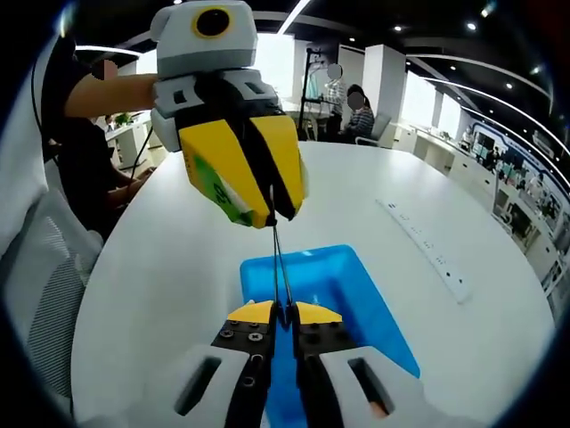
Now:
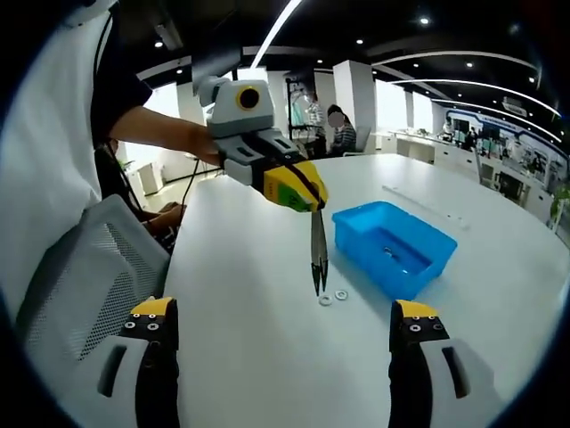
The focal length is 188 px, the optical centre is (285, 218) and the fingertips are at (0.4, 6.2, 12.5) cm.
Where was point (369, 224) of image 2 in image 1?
[318, 273]
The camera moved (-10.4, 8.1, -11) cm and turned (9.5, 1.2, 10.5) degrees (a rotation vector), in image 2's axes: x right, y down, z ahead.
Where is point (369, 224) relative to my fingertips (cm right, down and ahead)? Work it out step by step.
In image 1: (318, 273)
Lens distortion: small
Without the rotation = (318, 273) rotated by (-9.5, -1.2, -10.5) degrees = (329, 301)
Disparity in y = 301 − 224 = 77 px
Pixels from centre = 301 − 218 = 83 px
Depth = (focal length × move down − pixels from centre × move ahead) ÷ disparity = (188 × 8.1 − 83 × (-11)) ÷ 77 = (1522.8 − (-913)) ÷ 77 = 2435.8 ÷ 77 = 31.6 cm
Right of the camera ≈ 15.0 cm
Down from the camera ≈ 1.1 cm
From the fingertips = (right, down, depth) − fingertips = (15.0, 1.1, 31.6) − (0.4, 6.2, 12.5) = (14.6, -5.1, 19.1) cm
Between the fingers? no
